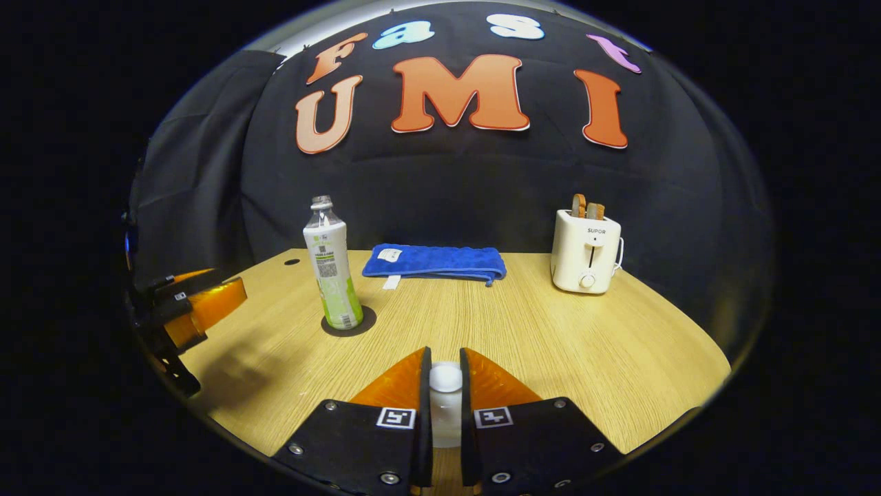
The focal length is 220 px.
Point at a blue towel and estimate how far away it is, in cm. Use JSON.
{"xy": [466, 262], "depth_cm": 49.9}
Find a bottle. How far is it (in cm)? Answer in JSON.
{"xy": [325, 228], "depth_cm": 23.2}
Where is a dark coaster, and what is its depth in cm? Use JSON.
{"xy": [359, 329], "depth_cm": 28.8}
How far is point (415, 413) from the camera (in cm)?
6.4
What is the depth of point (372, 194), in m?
0.600
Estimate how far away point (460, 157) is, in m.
0.524
